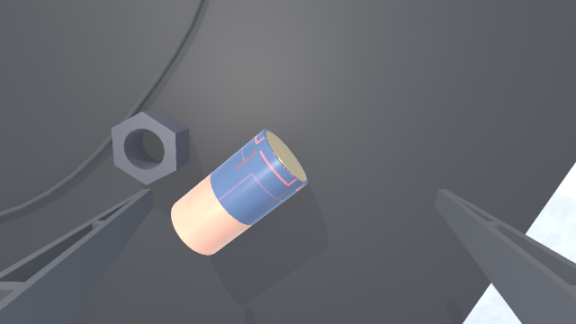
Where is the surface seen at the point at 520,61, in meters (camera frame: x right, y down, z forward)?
(0.108, -0.047, 0.144)

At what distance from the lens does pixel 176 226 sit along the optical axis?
146 millimetres

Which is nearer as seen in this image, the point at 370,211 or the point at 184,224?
the point at 184,224

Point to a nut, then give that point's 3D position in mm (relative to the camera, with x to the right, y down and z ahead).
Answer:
[135, 150], at (-80, -6, 162)

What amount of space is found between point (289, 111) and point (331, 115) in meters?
0.022

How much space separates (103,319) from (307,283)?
0.136 m

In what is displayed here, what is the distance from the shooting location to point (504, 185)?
0.159m

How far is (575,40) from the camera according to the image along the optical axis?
0.140m

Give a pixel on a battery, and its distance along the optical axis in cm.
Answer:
[238,193], 13.7 cm

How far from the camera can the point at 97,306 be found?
20.0 centimetres

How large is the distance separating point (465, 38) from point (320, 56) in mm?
67

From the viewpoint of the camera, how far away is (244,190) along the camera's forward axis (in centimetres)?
13.6

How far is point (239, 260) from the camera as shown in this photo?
7.21 inches

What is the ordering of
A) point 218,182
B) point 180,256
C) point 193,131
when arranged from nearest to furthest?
point 218,182, point 193,131, point 180,256

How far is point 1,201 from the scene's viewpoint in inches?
7.34

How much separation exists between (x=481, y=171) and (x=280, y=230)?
110mm

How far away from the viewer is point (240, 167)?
0.138 meters

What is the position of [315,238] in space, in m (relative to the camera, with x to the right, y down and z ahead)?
(0.015, 0.043, 0.176)
